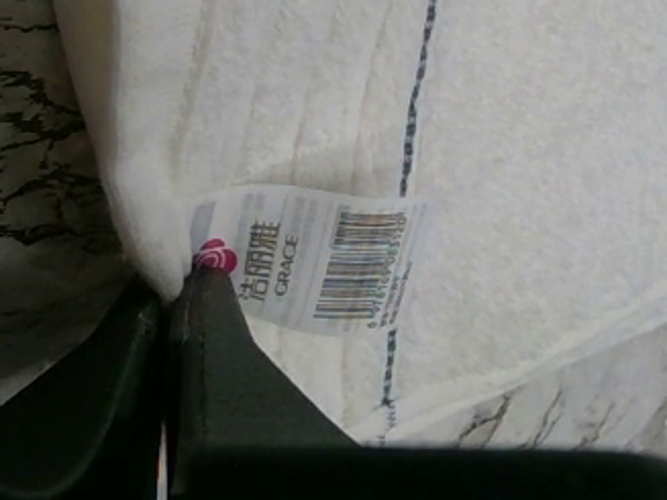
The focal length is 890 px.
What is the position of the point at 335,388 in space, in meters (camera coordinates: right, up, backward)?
(0.000, -0.029, -0.190)

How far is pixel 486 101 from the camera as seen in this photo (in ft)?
0.590

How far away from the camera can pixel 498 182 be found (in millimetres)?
192

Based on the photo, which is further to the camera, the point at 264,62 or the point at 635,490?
the point at 264,62

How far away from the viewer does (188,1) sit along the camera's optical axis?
117 mm

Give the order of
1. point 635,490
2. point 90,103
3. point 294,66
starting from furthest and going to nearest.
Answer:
point 294,66 > point 90,103 > point 635,490

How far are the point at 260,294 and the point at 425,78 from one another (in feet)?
0.165

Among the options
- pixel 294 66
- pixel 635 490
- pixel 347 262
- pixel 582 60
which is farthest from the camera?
pixel 582 60

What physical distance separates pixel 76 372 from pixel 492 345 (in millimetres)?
137

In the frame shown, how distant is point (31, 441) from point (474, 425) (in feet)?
0.579

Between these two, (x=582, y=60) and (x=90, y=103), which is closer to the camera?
(x=90, y=103)

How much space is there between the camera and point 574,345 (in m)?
0.236

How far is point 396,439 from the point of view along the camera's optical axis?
0.214 m

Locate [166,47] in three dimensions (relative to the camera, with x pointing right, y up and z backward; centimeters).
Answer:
(-2.3, 2.8, -11.9)

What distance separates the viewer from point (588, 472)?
3.6cm

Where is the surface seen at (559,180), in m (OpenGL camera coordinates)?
(0.050, 0.016, -0.205)

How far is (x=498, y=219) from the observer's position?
7.76 inches

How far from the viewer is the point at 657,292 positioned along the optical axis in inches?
9.93

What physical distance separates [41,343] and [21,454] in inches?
2.88

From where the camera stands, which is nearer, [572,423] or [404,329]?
[404,329]

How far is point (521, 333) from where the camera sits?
8.64 inches

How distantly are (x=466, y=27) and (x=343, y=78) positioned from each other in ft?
0.097

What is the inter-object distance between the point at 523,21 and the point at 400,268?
0.054 metres
